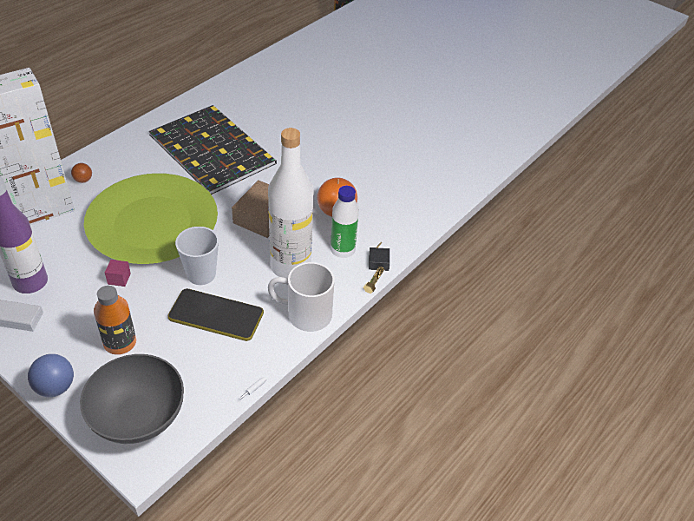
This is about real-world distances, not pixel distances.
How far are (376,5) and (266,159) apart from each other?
2.370 feet

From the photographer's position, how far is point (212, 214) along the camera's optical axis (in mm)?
1479

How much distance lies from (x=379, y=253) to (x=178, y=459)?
1.704 feet

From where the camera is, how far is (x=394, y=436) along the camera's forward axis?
6.141 ft

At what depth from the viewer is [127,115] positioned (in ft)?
8.782

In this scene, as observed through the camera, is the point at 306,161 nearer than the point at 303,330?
No

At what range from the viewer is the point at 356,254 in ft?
4.756

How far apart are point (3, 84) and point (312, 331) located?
2.153ft

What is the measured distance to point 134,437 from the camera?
115.6cm

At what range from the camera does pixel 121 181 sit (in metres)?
1.524

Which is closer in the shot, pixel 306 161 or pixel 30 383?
pixel 30 383

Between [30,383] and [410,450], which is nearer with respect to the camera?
[30,383]

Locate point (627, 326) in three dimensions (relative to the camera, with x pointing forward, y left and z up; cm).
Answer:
(214.6, -78.2, -18.5)

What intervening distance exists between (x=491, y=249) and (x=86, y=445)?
4.814 ft

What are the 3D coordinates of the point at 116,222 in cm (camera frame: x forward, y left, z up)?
(146.9, 43.9, 7.2)

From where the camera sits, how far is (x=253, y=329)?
1.306 meters

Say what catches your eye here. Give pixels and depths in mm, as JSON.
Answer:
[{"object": "ball", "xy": [50, 375], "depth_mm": 1162}, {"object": "book", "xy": [212, 148], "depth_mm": 1623}]

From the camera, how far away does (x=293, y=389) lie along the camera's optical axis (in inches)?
76.71
